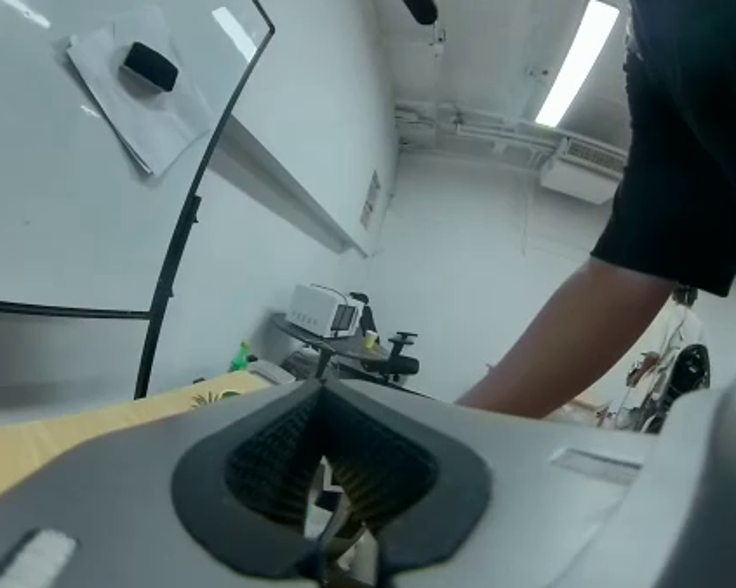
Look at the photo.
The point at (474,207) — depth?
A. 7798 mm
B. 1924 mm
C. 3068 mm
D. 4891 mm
C
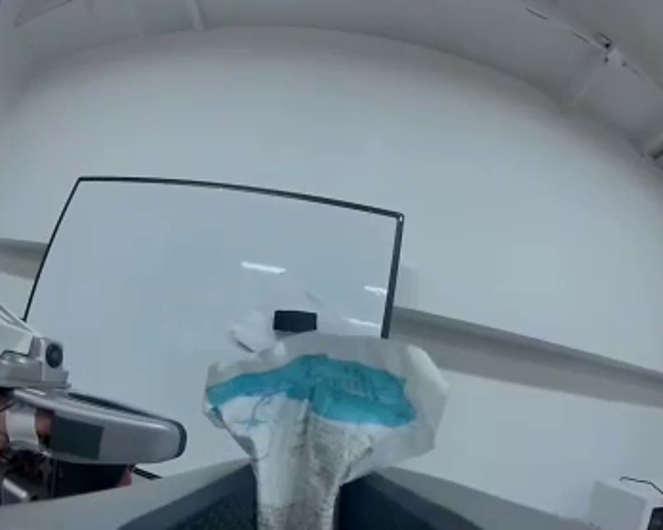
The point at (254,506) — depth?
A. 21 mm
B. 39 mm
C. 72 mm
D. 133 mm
C
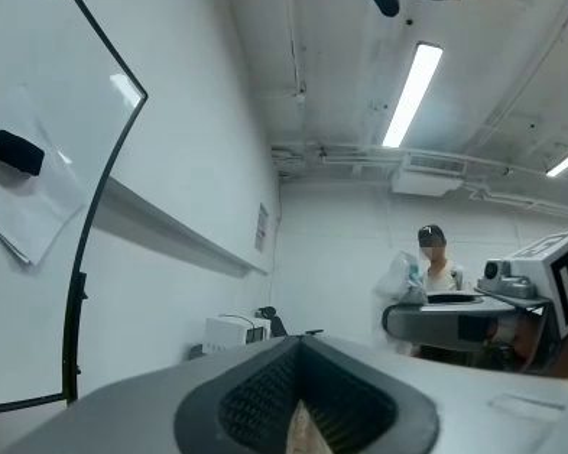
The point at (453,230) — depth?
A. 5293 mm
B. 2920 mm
B
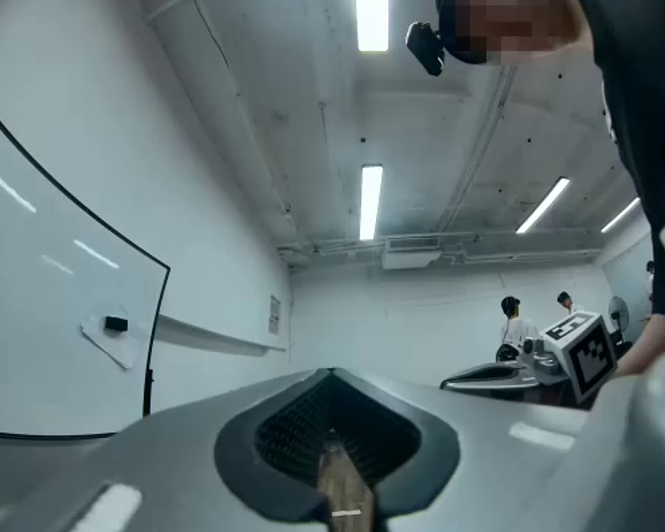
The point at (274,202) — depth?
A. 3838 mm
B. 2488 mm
B
